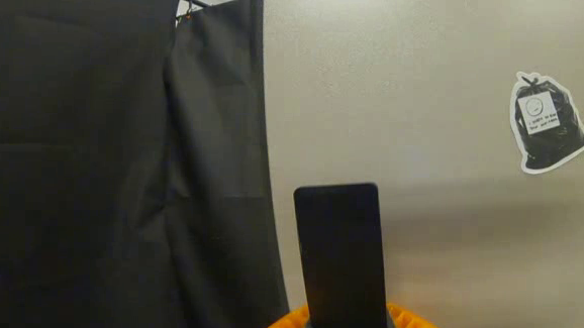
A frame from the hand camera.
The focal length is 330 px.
What's the depth of the dark tied bag located at (547, 123) in this frame? Tell me briefly. About 129 mm.
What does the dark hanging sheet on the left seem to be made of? It seems to be made of fabric, with soft folds and creases.
What depth does the camera see the spot at pixel (154, 65) at? Answer in a sentence. I'd estimate 1101 mm.
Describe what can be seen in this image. A black sheet of fabric hangs down the left side, next to a smooth, pale grey surface. A sticker showing a tied black bag is stuck on the pale surface at the right. At the bottom, a flat dark upright piece stands in front of something orange, which is probably part of the gripper.
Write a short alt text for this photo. A wrist-camera view of a pale grey surface with a sticker on it, beside a hanging black cloth.
does the spot at pixel (311, 164) sit closer to the lens than the flat dark upright bar located at (342, 294) does No.
